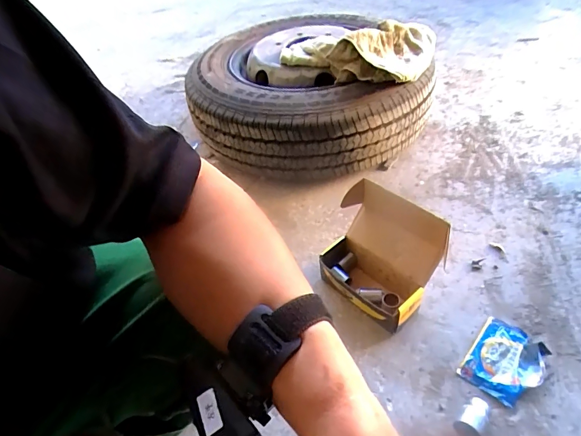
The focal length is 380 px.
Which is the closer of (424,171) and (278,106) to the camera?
(278,106)

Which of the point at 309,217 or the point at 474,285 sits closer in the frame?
the point at 474,285

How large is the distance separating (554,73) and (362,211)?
96.9 cm

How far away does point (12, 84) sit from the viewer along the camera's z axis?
0.203 metres

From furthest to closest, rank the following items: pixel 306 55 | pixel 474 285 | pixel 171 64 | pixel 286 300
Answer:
pixel 171 64, pixel 306 55, pixel 474 285, pixel 286 300

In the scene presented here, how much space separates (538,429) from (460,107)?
0.838 meters

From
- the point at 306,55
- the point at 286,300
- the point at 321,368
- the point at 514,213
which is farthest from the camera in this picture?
the point at 306,55

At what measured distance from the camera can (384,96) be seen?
2.582 ft

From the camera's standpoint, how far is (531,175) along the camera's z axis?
2.724 ft

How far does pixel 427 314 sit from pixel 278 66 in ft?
2.055

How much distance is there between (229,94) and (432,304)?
2.009ft

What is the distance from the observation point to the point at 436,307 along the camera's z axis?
2.100 ft

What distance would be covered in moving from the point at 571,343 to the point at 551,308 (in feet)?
0.204

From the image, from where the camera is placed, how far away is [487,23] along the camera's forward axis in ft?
4.913

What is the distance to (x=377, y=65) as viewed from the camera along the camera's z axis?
0.812 meters

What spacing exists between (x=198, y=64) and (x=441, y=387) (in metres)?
0.864

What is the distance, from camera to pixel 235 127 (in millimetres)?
816

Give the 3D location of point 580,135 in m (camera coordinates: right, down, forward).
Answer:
(0.734, -0.210, 0.908)

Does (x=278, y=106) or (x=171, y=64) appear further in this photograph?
(x=171, y=64)

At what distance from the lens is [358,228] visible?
2.196ft

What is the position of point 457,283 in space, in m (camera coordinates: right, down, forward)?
(0.300, 0.117, 0.663)

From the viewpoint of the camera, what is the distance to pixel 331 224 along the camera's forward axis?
79.1cm

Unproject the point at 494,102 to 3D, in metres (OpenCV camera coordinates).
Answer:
(0.591, -0.333, 1.057)
